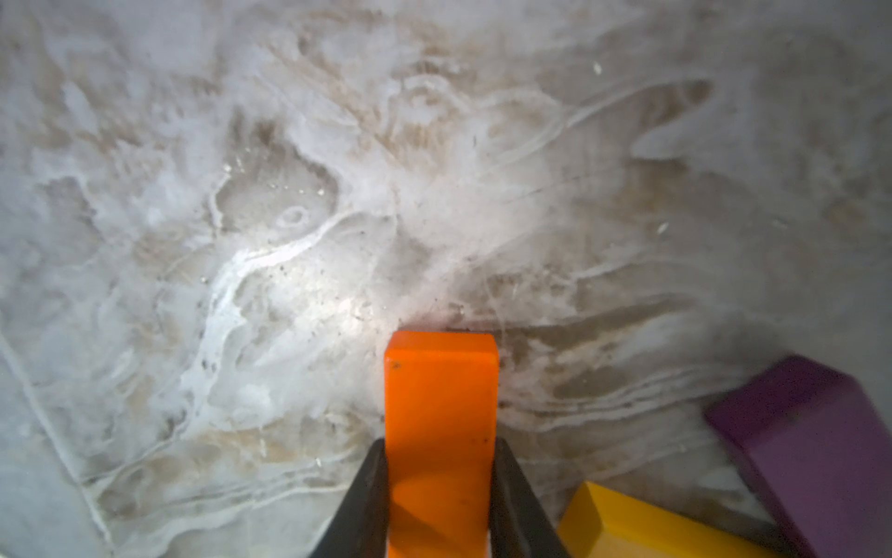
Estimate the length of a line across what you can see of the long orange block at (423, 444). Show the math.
True size ≈ 2.8 cm
Endpoints: (385, 444), (494, 444)
Apparent size = 494 - 385 = 109 px
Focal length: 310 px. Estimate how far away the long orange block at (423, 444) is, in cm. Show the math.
Distance from the camera = focal length * true size / apparent size = 310 * 2.8 / 109 = 8.0 cm
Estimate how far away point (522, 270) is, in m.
0.085
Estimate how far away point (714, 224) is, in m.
0.079
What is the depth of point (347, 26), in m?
0.076
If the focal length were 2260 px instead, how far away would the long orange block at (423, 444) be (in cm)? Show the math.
Distance from the camera = focal length * true size / apparent size = 2260 * 2.8 / 109 = 58.1 cm
